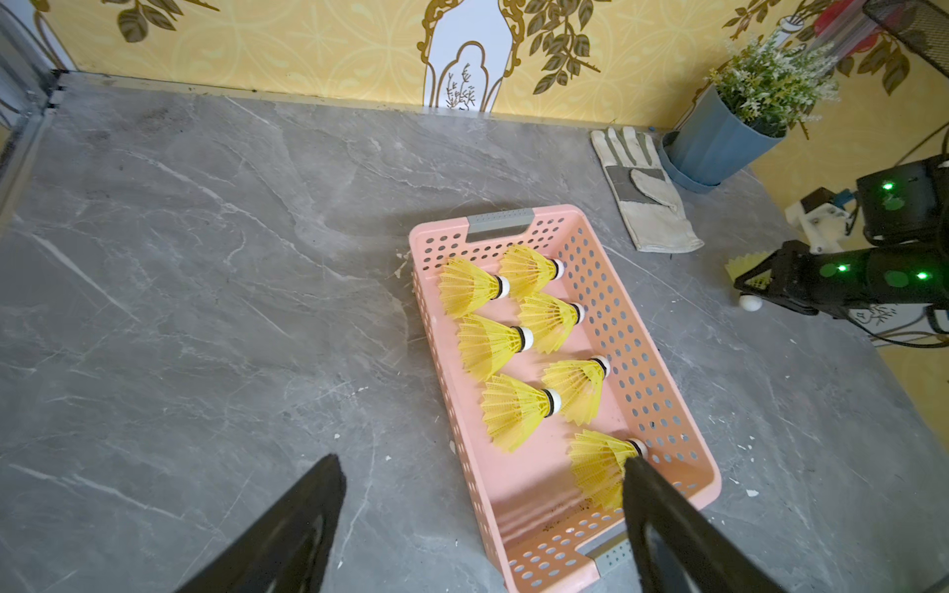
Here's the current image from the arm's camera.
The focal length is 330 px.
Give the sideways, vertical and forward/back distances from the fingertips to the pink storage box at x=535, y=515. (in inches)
The three-part move needed to put the fingertips on the pink storage box is 2.2 inches right, 9.3 inches down and 5.0 inches forward.
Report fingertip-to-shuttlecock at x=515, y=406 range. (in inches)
The shuttlecock at x=515, y=406 lies roughly 9.0 inches from the fingertips.
